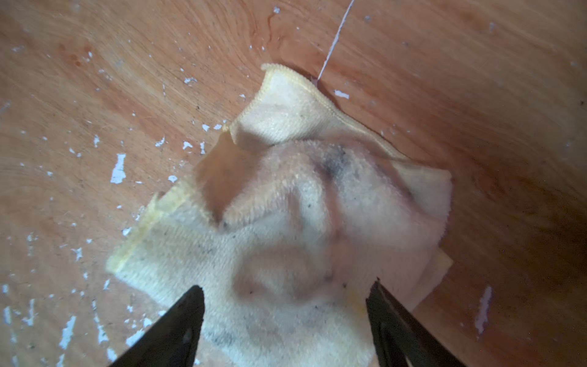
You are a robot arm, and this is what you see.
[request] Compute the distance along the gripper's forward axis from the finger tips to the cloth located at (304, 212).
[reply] 0.03 meters
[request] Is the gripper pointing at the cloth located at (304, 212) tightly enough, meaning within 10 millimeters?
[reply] no
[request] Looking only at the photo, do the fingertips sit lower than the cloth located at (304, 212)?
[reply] yes
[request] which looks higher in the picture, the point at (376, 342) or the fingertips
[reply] the fingertips
